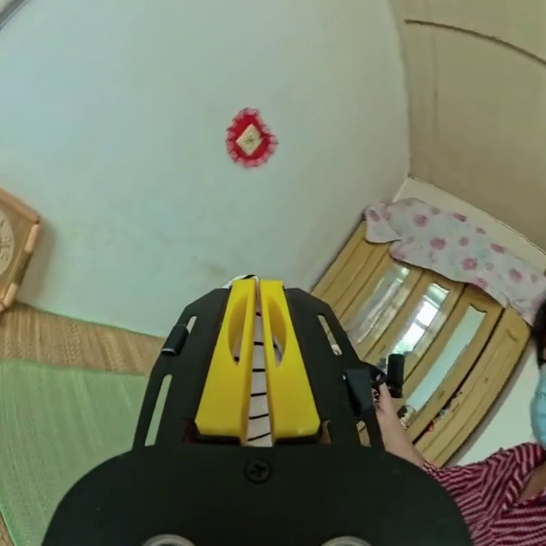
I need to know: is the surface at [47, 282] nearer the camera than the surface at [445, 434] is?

yes

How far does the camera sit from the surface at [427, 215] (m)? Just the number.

1.83

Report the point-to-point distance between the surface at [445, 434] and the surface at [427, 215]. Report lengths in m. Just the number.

1.75

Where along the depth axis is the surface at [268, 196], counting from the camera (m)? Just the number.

1.21

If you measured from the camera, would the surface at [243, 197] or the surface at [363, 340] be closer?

surface at [243, 197]

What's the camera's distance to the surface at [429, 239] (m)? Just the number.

1.73

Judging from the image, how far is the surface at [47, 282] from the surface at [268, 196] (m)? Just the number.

1.06

